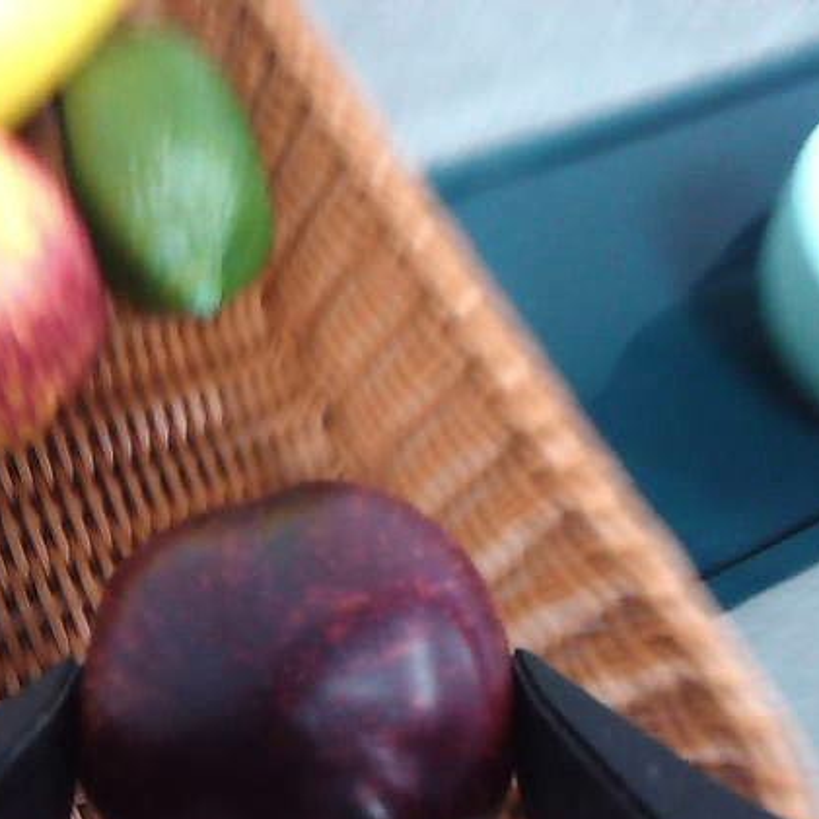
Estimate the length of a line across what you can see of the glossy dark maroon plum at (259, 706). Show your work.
Actual span ≈ 5.0 cm
Edge pixels: (82, 706), (508, 706)
Apparent span = 508 - 82 = 426 px
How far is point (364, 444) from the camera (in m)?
0.231
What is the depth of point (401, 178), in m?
0.215
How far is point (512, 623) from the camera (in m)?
0.203
